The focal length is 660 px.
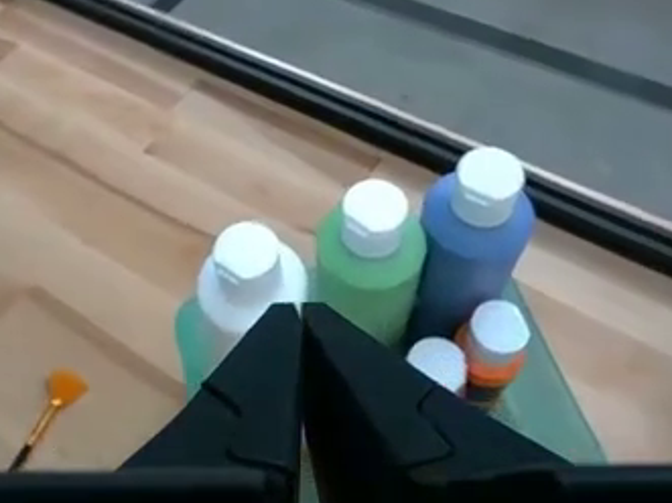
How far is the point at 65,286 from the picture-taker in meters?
0.440

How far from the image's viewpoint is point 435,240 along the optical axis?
306 mm

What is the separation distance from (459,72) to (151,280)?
4.815 ft

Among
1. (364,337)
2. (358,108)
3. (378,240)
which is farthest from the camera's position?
(358,108)

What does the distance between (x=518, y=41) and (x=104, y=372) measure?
166.8 cm

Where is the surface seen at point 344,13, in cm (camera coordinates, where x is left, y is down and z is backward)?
(-1.9, -68.2, -188.0)

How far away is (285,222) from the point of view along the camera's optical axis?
1.547ft

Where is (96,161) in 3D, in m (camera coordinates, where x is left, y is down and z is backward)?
(0.189, -0.071, -0.499)

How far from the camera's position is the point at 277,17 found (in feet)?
6.137

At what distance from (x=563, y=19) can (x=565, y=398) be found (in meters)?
1.749

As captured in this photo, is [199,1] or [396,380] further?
[199,1]

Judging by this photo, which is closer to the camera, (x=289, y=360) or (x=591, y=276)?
(x=289, y=360)

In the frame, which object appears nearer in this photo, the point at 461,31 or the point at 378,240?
the point at 378,240

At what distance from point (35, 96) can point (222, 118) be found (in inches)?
6.62

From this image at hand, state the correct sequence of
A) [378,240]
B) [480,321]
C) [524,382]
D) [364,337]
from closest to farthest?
[364,337] → [378,240] → [480,321] → [524,382]

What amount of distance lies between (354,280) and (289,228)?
18.3 cm

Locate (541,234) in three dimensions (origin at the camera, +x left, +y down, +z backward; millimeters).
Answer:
(-137, -12, -469)

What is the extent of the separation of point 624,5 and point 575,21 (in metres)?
0.152

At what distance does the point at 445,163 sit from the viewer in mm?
485

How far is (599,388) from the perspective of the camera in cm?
41.3

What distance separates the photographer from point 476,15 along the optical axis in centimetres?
187.1

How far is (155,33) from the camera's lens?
0.562m

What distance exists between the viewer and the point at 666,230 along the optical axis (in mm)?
454
